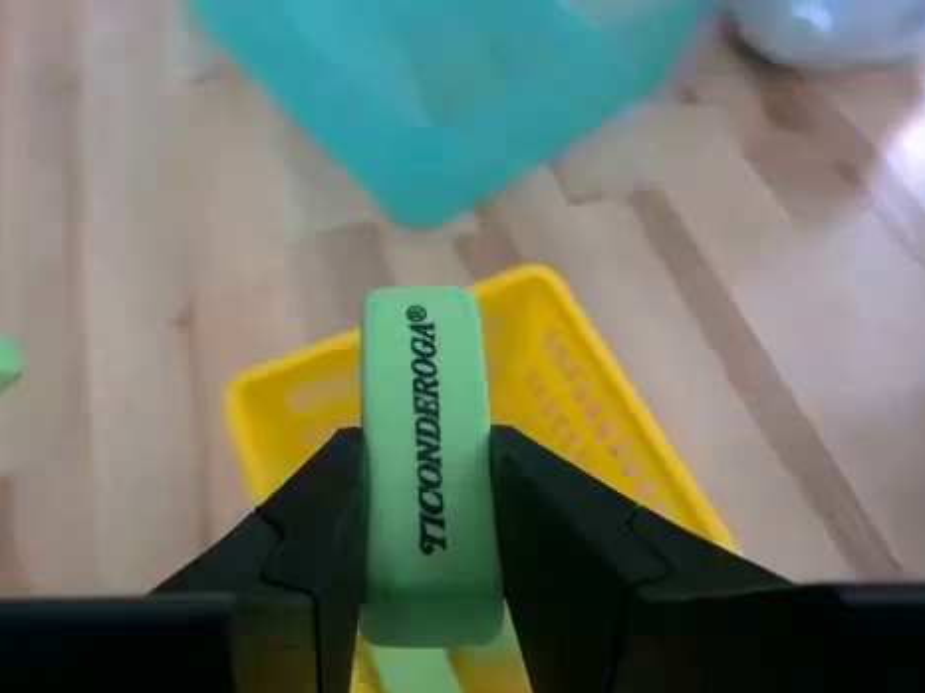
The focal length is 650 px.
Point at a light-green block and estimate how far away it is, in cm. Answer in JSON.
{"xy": [429, 461], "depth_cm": 9.9}
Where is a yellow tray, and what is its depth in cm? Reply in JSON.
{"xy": [618, 437], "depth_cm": 19.4}
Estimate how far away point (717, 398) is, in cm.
24.4
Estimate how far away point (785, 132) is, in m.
0.305
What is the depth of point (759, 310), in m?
0.261
